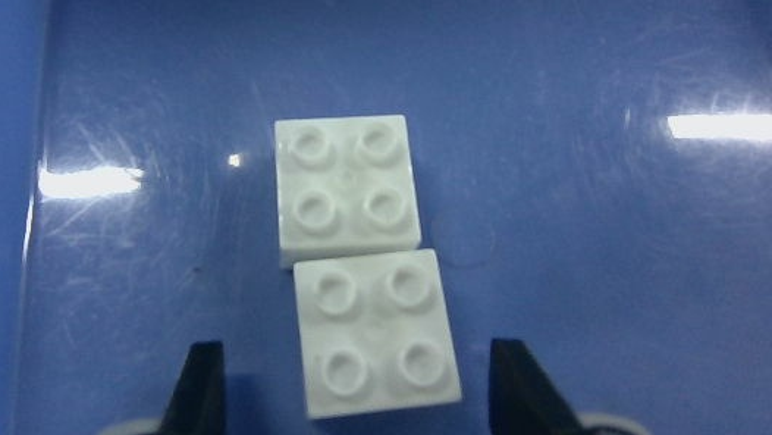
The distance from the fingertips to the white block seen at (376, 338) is 1.9 cm.
